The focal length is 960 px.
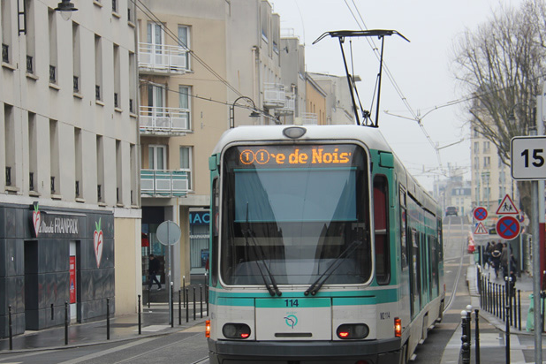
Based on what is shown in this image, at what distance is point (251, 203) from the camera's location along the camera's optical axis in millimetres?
11403

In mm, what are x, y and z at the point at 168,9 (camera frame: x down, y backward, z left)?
(-9374, -52701, 5691)

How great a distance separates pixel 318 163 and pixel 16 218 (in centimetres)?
1633

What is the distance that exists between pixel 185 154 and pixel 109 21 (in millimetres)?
18744

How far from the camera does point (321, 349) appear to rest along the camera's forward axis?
10978 mm

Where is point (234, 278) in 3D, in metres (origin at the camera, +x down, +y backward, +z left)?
(1.14, -11.31, 0.45)

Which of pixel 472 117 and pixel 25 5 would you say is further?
pixel 472 117

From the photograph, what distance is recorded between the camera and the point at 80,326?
29.2 metres

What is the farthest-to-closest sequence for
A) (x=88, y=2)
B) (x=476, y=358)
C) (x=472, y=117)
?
(x=472, y=117)
(x=88, y=2)
(x=476, y=358)

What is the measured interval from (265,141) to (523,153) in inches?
147

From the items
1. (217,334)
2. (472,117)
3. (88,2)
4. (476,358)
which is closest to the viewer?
(217,334)

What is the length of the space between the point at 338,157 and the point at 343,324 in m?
1.97

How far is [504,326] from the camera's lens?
2549cm

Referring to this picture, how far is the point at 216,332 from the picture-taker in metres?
11.3

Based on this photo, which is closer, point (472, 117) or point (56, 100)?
point (56, 100)

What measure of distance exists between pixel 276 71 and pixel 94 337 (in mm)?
45432

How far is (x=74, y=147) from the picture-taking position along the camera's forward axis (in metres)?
31.6

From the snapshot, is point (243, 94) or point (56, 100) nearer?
point (56, 100)

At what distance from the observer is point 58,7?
23.5m

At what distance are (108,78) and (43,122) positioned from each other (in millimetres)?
6253

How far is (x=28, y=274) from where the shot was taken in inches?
1083

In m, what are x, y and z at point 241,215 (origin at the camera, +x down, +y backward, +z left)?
(0.39, -11.40, 0.37)

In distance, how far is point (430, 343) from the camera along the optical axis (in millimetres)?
21198
